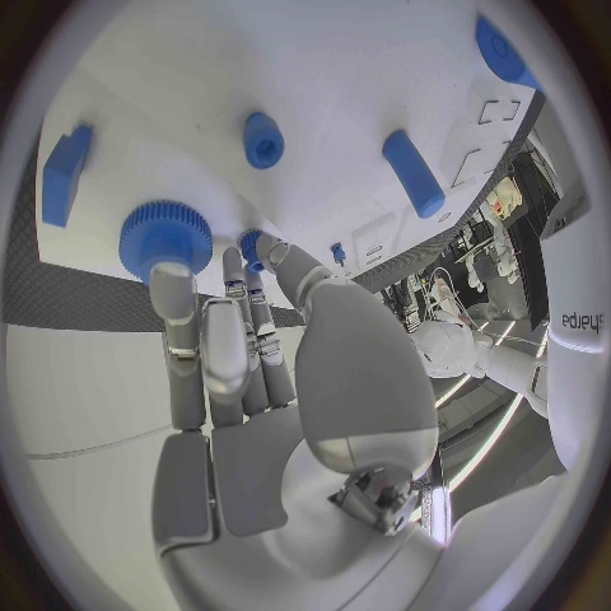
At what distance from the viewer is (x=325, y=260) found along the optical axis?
8.31 inches

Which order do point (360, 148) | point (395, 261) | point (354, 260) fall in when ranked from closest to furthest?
point (360, 148) → point (354, 260) → point (395, 261)

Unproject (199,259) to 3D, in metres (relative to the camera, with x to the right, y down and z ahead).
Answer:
(-0.068, -0.025, 0.104)

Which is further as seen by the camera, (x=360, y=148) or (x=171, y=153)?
(x=360, y=148)

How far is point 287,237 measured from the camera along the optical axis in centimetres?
13.4

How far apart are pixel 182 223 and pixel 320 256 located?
152mm

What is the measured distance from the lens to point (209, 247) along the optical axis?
100 mm

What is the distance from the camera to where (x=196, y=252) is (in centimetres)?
9.9

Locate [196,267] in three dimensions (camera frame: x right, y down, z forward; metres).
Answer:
(-0.073, -0.021, 0.108)

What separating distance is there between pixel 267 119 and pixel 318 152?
0.032m

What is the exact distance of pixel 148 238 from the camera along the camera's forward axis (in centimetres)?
6.8

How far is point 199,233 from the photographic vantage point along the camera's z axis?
3.46 inches

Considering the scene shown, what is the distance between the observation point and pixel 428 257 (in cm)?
43.5

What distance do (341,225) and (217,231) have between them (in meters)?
0.113

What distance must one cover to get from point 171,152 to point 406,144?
111 mm

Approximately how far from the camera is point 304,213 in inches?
4.38

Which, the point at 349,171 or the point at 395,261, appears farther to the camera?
the point at 395,261

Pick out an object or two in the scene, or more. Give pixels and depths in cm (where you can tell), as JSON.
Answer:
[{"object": "longer blue cylinder", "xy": [413, 172], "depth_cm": 6.3}, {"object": "blue block", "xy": [64, 172]}, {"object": "blue toothed gear", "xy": [166, 237], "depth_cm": 7.6}, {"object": "small blue round peg", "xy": [264, 139], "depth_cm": 4.3}]
